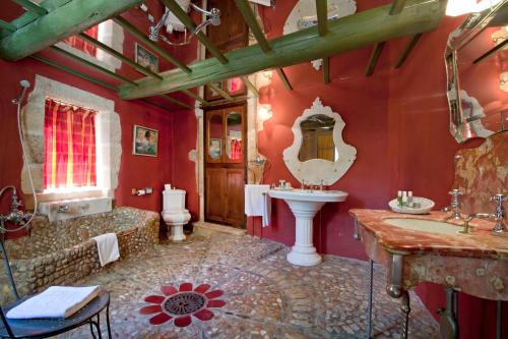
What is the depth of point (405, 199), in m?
1.83
